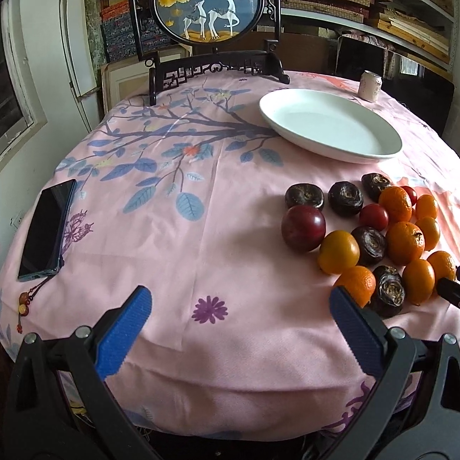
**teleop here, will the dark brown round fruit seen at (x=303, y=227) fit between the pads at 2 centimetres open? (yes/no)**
No

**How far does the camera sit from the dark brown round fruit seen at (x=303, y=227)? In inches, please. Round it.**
Around 7 inches

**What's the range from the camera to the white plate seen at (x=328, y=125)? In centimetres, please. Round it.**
Around 34 centimetres

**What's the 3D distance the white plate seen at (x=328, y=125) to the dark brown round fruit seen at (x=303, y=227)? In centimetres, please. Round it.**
Around 27 centimetres

